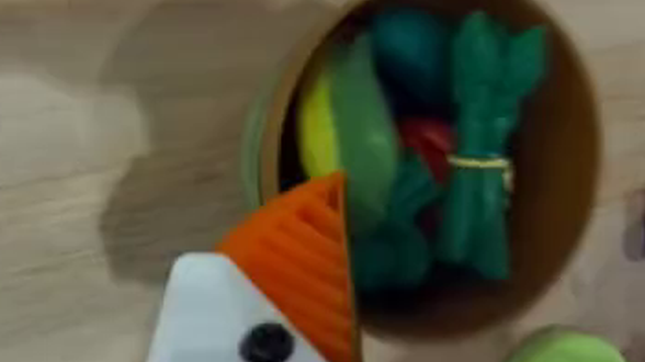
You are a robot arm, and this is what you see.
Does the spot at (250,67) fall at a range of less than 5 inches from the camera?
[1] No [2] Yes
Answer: [1]
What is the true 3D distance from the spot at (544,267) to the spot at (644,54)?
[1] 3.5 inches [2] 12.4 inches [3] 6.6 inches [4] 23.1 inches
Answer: [3]
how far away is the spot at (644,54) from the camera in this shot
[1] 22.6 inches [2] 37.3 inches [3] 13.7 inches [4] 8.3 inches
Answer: [3]
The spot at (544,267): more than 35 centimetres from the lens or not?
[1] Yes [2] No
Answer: [2]
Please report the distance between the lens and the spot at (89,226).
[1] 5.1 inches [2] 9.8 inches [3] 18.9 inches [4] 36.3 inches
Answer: [2]
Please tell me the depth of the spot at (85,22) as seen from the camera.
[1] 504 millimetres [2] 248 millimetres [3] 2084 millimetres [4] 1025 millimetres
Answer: [2]
